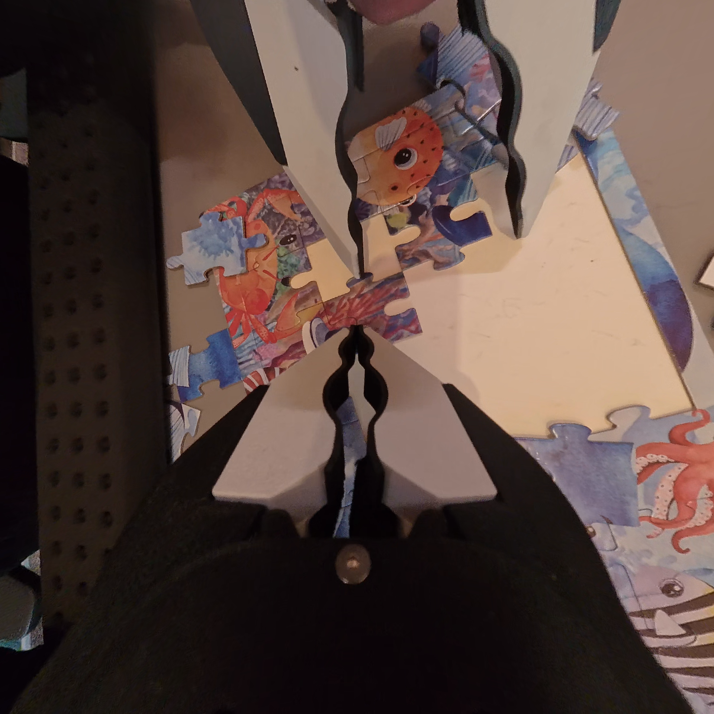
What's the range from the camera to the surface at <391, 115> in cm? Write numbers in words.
Sixteen centimetres.
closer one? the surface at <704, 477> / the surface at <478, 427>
The surface at <478, 427>.
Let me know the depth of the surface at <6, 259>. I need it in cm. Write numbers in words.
Twenty-one centimetres.
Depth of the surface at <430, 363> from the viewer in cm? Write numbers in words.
Fifteen centimetres.
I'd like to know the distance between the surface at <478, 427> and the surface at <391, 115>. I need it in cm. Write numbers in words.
Seventeen centimetres.
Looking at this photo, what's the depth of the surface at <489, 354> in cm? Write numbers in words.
Fifteen centimetres.
